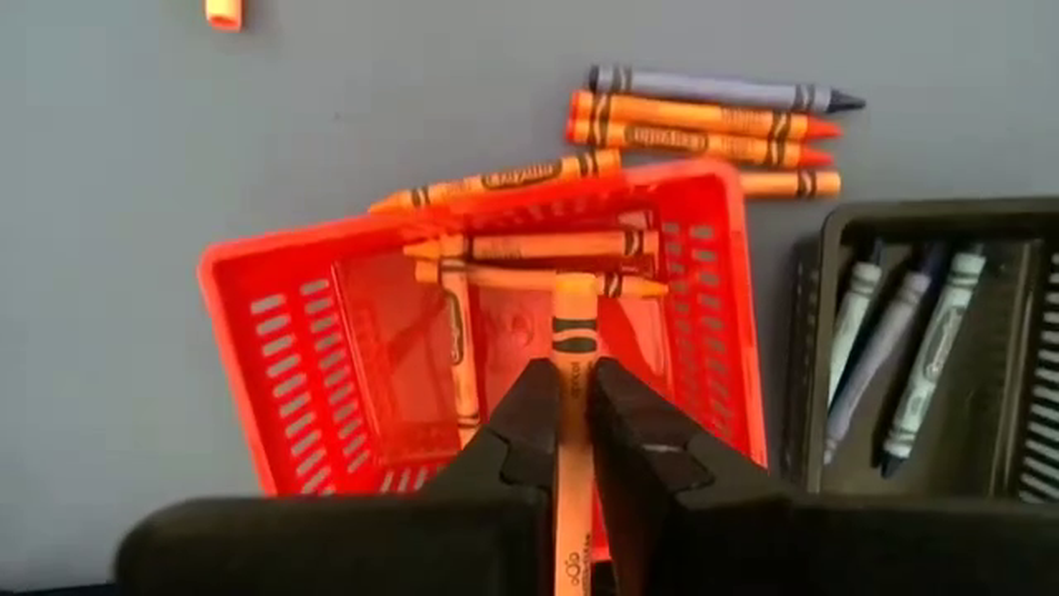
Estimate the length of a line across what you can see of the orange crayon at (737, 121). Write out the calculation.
Real size ≈ 9.1 cm
Edge pixels: (571, 103), (841, 133)
Size in the image = √((841 - 571)² + (133 - 103)²) = 272 px
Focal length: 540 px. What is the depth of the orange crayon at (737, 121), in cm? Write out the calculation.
Distance from the camera = focal length × real size / size in the image = 540 × 9.1 / 272 = 18.1 cm
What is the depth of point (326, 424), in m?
0.192
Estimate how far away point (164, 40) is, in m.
0.187
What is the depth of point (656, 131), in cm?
18.2
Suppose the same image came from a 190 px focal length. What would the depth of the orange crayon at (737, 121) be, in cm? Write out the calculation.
Distance from the camera = focal length × real size / size in the image = 190 × 9.1 / 272 = 6.4 cm
